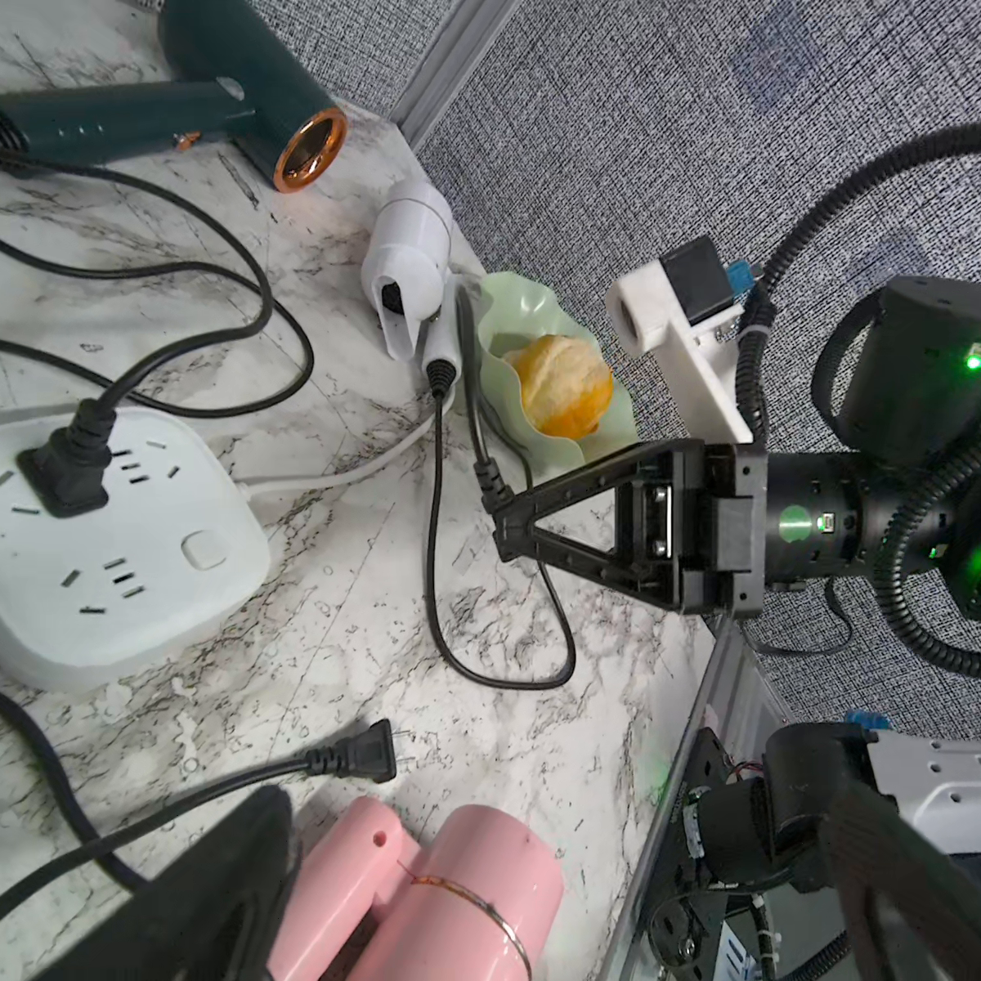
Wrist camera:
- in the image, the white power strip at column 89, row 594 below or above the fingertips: above
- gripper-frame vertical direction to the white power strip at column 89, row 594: down
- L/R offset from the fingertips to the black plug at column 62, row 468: 17.6 centimetres to the left
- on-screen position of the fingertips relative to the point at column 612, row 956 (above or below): above
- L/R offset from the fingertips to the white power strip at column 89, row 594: 16.9 centimetres to the left
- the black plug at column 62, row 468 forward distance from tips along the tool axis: 11.8 centimetres
